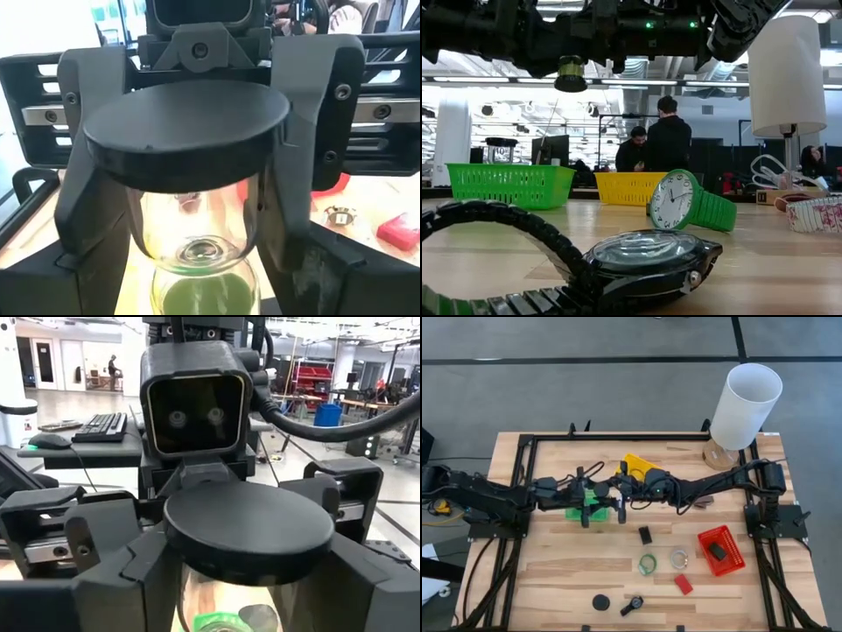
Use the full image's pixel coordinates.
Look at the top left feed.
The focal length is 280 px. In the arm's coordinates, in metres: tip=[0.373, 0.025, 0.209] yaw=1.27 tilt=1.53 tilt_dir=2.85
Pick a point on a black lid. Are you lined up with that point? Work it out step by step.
Black lid: pixel (185, 131)
Where the gripper would land if lowered vertically: (195, 209)
Error right in the image ≈ -0.001 m
Error up in the image ≈ -0.032 m, ignoring height (the point only appears above the landing spot because of the viewpoint)
Image right, in the arm's axes = (cos(yaw), sin(yaw)) = (cos(1.27), sin(1.27)) = (0.296, 0.955)
Image up, in the arm's axes = (-sin(yaw), cos(yaw)) = (-0.955, 0.296)
Move = error right × image right + error up × image up = -0.001 × (0.296, 0.955) + (-0.032) × (-0.955, 0.296) = (0.030, -0.010) m
Goal = tip + move = (0.373, 0.025) + (0.030, -0.010) = (0.403, 0.015) m
Length of the move = √(0.030² + (-0.010)²) = 0.032 m
Lined up (within 0.02 m)? 0.032 ≥ 0.02, so no
